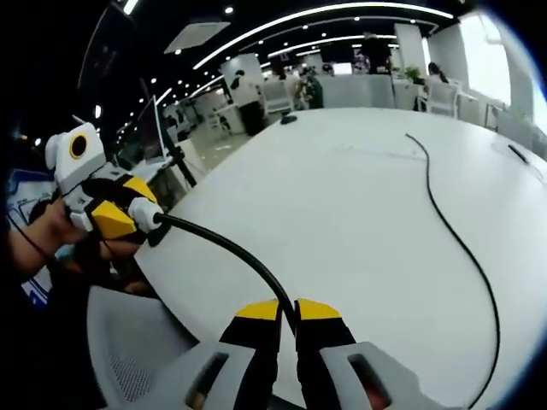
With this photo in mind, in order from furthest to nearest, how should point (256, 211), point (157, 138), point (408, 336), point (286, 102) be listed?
point (286, 102)
point (157, 138)
point (256, 211)
point (408, 336)

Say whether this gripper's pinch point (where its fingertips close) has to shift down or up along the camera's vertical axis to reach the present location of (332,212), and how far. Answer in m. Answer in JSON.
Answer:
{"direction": "up", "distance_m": 0.061}

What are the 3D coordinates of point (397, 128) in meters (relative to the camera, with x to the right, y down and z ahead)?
(0.459, -0.332, 0.553)

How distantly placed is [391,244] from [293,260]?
0.162 meters

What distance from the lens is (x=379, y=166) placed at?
40.3cm

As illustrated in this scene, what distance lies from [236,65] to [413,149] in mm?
5661

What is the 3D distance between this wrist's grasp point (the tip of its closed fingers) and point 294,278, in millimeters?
143

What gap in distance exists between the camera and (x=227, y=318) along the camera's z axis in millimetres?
236

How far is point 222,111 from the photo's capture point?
3.564 metres

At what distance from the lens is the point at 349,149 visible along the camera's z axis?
0.512 m

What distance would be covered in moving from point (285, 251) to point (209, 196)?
0.346 metres

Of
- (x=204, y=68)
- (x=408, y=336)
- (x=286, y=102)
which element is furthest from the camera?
(x=204, y=68)

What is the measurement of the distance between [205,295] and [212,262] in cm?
7.4

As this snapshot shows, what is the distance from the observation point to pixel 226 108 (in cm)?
347.3

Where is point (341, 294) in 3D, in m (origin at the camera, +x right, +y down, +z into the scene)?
(0.082, 0.113, 0.220)

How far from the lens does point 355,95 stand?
0.862 m

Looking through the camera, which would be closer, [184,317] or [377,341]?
[377,341]

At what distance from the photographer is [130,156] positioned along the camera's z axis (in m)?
3.405

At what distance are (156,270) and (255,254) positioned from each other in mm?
277

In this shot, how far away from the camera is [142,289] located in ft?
1.705

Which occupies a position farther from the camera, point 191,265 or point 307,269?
point 191,265

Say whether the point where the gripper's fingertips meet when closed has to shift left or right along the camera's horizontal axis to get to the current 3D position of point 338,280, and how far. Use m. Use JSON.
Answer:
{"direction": "right", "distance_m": 0.078}

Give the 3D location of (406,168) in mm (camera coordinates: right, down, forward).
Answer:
(315, -109, 367)

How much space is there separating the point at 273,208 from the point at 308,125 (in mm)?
596

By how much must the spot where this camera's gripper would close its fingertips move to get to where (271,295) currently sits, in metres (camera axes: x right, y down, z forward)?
(-0.019, 0.063, 0.126)

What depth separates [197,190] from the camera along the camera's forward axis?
24.04 inches

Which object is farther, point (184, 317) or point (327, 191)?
point (327, 191)
